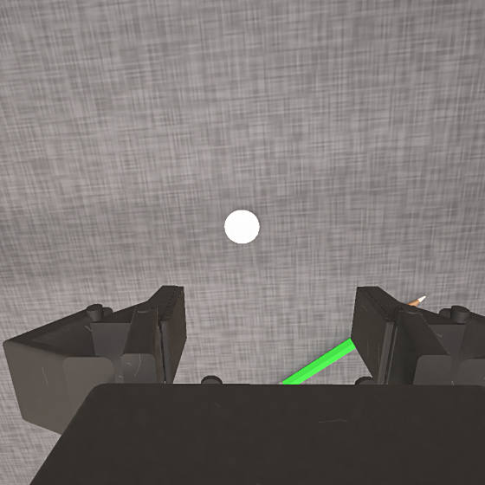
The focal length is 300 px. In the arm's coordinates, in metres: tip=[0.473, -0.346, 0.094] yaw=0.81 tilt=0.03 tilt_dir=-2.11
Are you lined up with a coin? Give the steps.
Coin: pixel (242, 226)
Where the gripper would land: (261, 238)
Gap right in the picture ≈ -0.015 m
Gap up in the picture ≈ 0.010 m
Picture right, in the arm's axes = (cos(yaw), sin(yaw)) = (cos(0.81), sin(0.81)) = (0.689, 0.724)
Picture up, in the arm's axes = (-sin(yaw), cos(yaw)) = (-0.724, 0.689)
Move = gap right × picture right + gap up × picture up = -0.015 × (0.689, 0.724) + 0.010 × (-0.724, 0.689) = (-0.018, -0.004) m
Goal = tip + move = (0.473, -0.346) + (-0.018, -0.004) = (0.455, -0.350) m
Length of the move = √((-0.018)² + (-0.004)²) = 0.018 m
Lined up (within 0.02 m)? 0.018 < 0.02, so yes
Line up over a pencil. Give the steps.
Pencil: pixel (326, 358)
Where the gripper would land: (261, 238)
Gap right in the picture ≈ 0.052 m
Gap up in the picture ≈ -0.095 m
Picture right, in the arm's axes = (cos(yaw), sin(yaw)) = (cos(0.81), sin(0.81)) = (0.689, 0.724)
Picture up, in the arm's axes = (-sin(yaw), cos(yaw)) = (-0.724, 0.689)
Move = gap right × picture right + gap up × picture up = 0.052 × (0.689, 0.724) + (-0.095) × (-0.724, 0.689) = (0.105, -0.028) m
Goal = tip + move = (0.473, -0.346) + (0.105, -0.028) = (0.578, -0.374) m
Length of the move = √(0.105² + (-0.028)²) = 0.109 m
Already lined up (within 0.02 m)? 0.109 ≥ 0.02, so no
